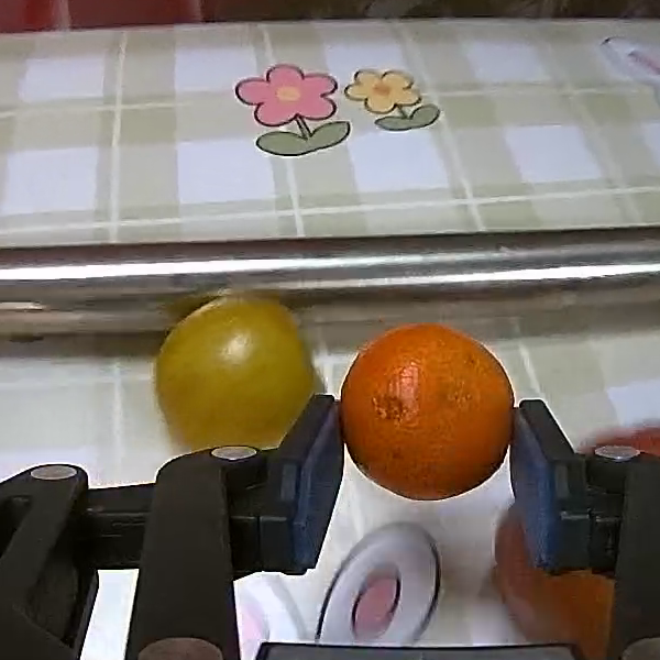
[request] If a crop box centered on the small orange mandarin at pixel (x=422, y=398) were slid until it was centered on the round yellow-green fruit at pixel (x=232, y=369), would it slide right or left?
[reply] left
[request] Would it be correct to say the round yellow-green fruit at pixel (x=232, y=369) sits farther from the lens than the small orange mandarin at pixel (x=422, y=398)?
[reply] yes
[request] After turning the image a quarter turn counterclockwise, would the round yellow-green fruit at pixel (x=232, y=369) sit below or above the small orange mandarin at pixel (x=422, y=398)?
[reply] below
[request] Would an on-camera flash light the round yellow-green fruit at pixel (x=232, y=369) less strongly than the small orange mandarin at pixel (x=422, y=398)?
[reply] yes
